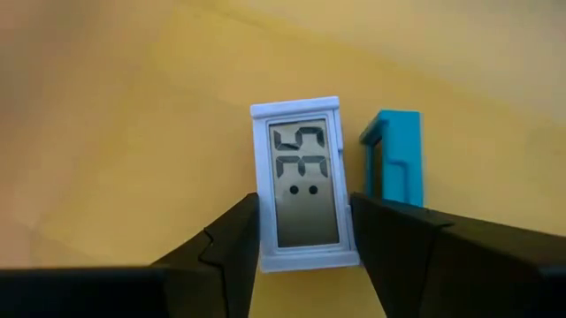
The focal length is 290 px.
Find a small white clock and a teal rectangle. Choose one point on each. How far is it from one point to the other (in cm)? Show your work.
Small white clock: pixel (304, 180), depth ≈ 10.8 cm
Teal rectangle: pixel (395, 159), depth ≈ 10.1 cm
Gap in the image plane ≈ 3.3 cm
Depth gap = 10.8 − 10.1 = 0.7 cm
Distance = √(gap in the image plane² + depth gap²) = √(3.3² + 0.7²) = 3.4 cm
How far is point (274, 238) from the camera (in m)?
0.10
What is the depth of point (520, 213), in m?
0.13
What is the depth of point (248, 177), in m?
0.14
